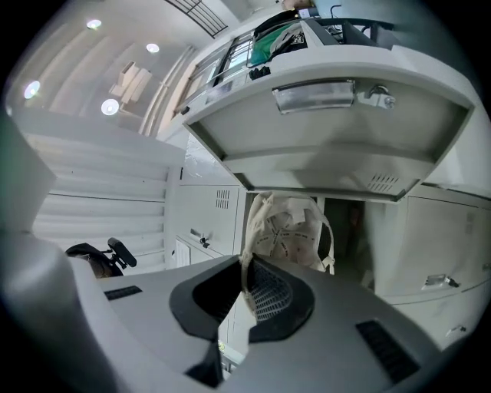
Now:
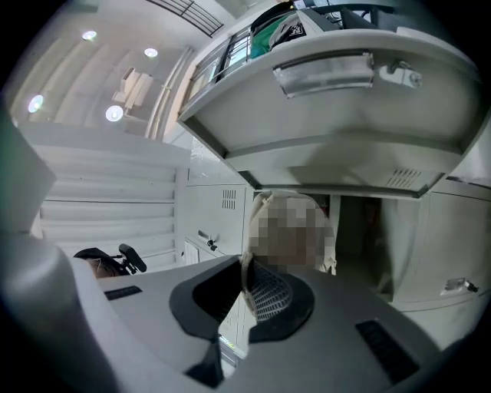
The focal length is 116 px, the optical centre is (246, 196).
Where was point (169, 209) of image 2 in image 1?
[159, 208]
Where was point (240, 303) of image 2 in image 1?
hidden
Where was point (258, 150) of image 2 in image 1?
[254, 155]
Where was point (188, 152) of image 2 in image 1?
[183, 151]
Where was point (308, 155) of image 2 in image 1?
[297, 162]
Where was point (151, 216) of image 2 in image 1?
[141, 214]
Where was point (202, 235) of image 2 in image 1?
[195, 233]
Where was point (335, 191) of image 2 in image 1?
[321, 194]
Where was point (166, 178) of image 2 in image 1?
[157, 176]
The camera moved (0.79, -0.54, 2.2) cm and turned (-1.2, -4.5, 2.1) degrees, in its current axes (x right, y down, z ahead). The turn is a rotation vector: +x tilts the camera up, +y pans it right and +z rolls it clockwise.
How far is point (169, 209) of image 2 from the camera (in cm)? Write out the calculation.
Same point in image 1: (159, 208)
Lens distortion: too large to triangulate
Estimated depth ≈ 140.5 cm
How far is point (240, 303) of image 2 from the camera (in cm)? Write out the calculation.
Same point in image 1: hidden, so can't triangulate
Estimated depth ≈ 35.1 cm
